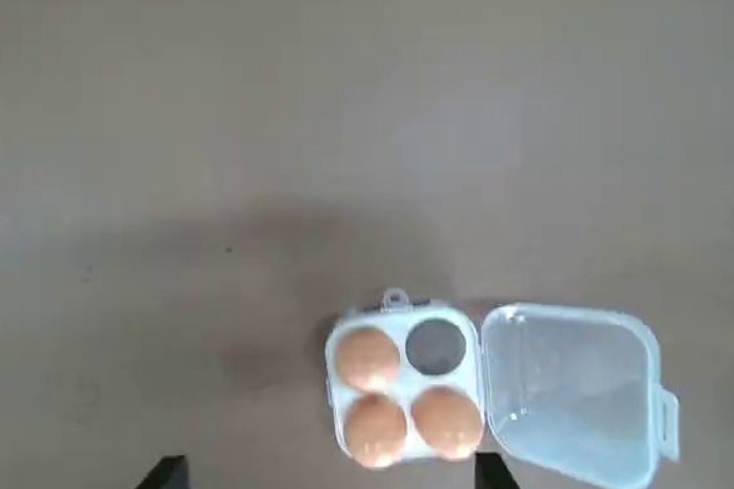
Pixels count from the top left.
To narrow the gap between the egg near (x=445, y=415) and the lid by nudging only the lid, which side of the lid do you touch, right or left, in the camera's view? right
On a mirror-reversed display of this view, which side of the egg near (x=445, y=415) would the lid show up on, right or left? left
